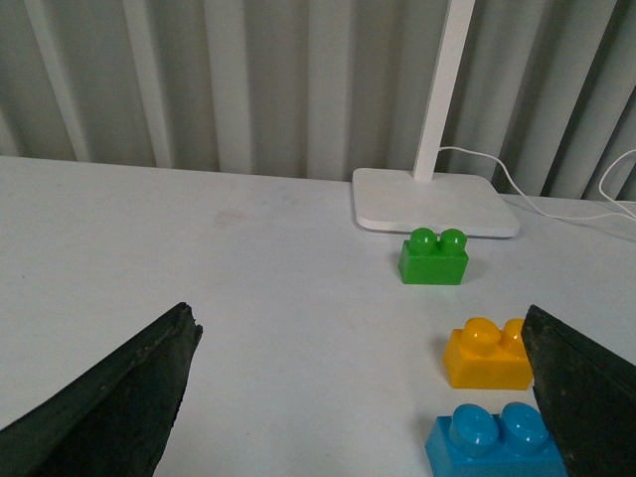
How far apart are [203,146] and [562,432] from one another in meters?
0.699

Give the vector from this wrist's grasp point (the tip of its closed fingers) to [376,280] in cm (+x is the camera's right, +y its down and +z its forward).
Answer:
(5.3, 2.1, 33.1)

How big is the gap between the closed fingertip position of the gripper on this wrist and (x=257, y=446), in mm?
216

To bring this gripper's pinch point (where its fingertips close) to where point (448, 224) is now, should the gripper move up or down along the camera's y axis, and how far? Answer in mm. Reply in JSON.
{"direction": "up", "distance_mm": 44}

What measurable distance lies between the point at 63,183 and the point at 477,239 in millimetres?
602

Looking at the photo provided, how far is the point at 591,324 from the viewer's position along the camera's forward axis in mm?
389

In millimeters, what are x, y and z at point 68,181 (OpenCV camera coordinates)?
(-380, -96, 600)

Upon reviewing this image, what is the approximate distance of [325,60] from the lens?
1.900 ft

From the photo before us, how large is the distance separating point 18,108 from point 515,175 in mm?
850

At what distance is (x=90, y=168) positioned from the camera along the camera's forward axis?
64.1cm

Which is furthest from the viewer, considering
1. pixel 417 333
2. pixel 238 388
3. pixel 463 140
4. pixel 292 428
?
pixel 463 140

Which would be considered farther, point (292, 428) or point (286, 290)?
point (286, 290)

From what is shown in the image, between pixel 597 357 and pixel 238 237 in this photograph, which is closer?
pixel 597 357

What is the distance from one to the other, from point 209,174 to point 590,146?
594 mm

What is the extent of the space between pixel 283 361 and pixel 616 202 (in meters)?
0.602

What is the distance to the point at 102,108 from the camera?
66.0 centimetres

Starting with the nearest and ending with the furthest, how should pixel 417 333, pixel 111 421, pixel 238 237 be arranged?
pixel 111 421, pixel 417 333, pixel 238 237

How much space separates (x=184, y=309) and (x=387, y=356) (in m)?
0.281

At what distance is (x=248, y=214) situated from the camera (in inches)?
21.37

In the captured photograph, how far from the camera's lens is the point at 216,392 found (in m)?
0.308

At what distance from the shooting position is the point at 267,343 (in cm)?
35.2

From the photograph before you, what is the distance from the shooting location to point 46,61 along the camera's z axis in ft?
1.960

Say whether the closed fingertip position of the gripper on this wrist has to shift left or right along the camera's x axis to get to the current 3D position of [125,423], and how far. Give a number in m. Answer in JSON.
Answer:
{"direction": "left", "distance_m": 0.045}

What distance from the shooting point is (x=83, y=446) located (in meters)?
0.060

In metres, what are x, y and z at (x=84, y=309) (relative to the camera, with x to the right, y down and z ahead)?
(-0.223, 0.062, 0.377)

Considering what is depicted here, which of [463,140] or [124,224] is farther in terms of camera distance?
[463,140]

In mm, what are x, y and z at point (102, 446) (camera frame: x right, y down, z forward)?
(-35, 33, 65)
